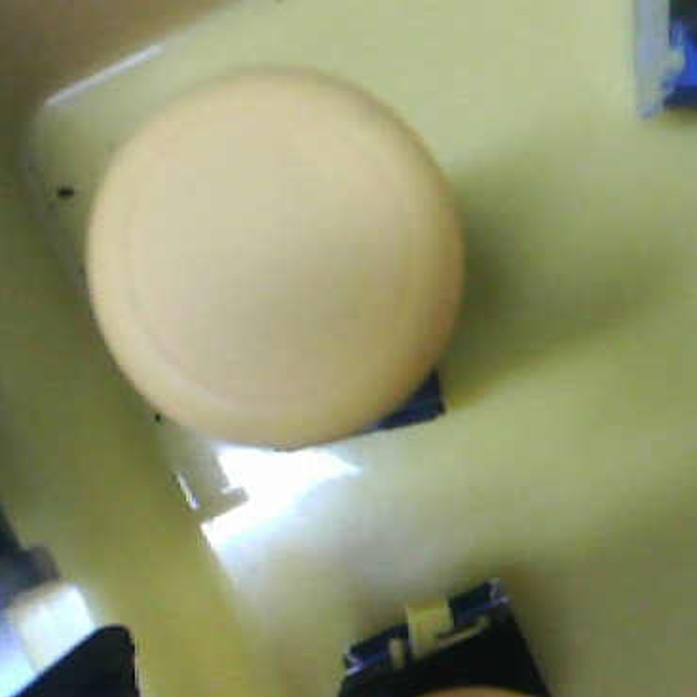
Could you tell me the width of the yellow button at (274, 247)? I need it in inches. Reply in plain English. Side to side, the width of the yellow button at (274, 247) is about 1.5 in.
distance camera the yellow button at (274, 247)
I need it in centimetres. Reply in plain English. Looking through the camera, the yellow button at (274, 247) is about 9.5 cm away.
